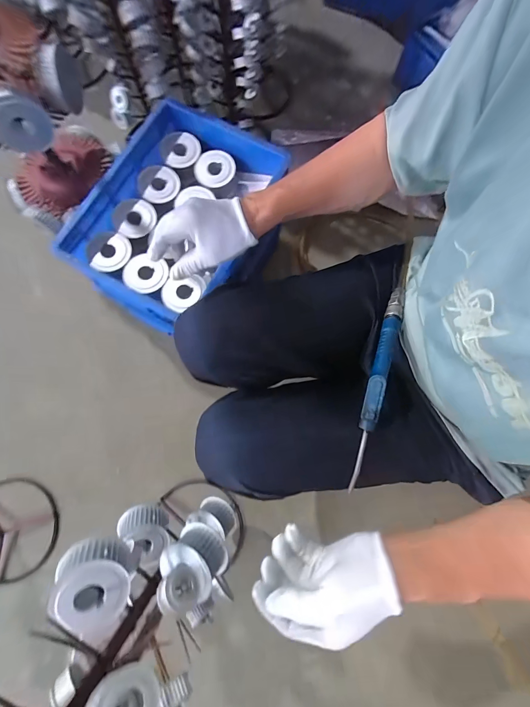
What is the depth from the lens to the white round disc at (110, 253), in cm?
56.3
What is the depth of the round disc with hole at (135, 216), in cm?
58.1
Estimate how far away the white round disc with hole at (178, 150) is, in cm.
61.4
